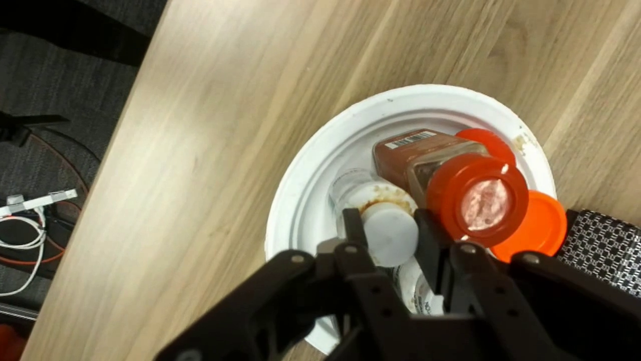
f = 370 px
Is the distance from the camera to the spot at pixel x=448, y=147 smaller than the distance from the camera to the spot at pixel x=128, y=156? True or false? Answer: True.
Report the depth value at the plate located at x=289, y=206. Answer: 24.5 cm.
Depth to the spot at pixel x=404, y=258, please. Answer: 16.7 cm.
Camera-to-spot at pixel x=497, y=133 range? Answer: 25.6 cm.
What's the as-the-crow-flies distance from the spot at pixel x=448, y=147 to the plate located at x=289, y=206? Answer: 10.8 cm.
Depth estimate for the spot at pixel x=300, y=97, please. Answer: 25.0 cm.
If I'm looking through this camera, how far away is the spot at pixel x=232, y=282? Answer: 27.3 cm.
